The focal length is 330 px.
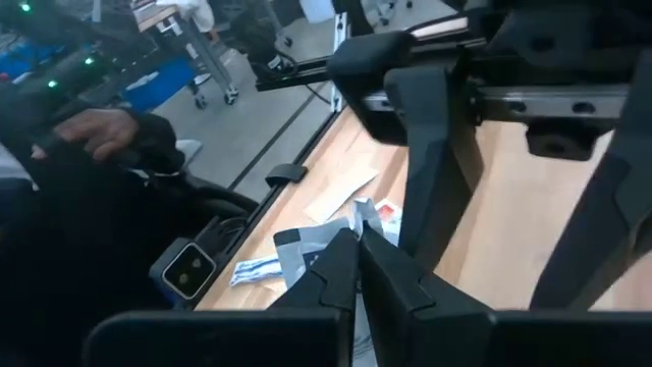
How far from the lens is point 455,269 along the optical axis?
0.25m

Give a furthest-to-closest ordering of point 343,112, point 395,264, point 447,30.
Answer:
point 343,112
point 447,30
point 395,264

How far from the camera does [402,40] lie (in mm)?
135

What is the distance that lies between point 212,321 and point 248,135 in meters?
2.43

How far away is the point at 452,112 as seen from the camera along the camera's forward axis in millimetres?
123

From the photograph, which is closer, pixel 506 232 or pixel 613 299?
pixel 613 299

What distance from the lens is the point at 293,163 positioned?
1.455 feet

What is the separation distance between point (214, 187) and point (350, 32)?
1.884 feet

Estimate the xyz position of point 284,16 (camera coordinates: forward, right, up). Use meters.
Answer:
(3.527, -0.452, 1.785)

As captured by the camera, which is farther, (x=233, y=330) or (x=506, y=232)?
(x=506, y=232)

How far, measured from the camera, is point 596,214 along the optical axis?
0.10m

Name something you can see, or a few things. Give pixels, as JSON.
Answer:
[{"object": "white packet", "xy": [325, 243]}]

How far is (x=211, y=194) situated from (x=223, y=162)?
54.56 inches

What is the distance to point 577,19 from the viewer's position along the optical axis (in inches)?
3.97

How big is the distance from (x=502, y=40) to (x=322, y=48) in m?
3.07

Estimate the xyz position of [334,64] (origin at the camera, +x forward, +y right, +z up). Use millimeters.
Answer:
(162, 4, 58)

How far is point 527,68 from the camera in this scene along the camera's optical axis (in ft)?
0.39

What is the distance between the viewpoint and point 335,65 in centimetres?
16.1
